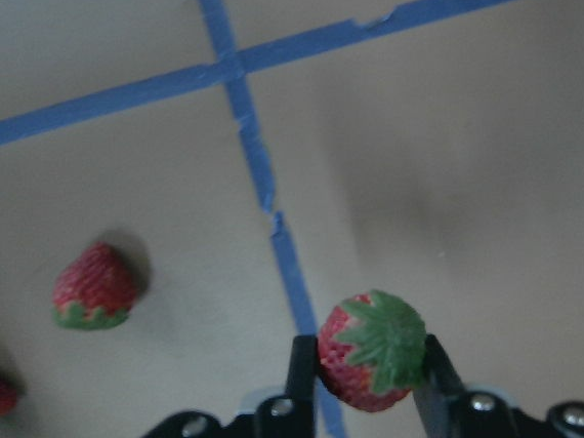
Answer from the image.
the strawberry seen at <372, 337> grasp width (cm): 3.0
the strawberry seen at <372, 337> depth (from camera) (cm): 12.9
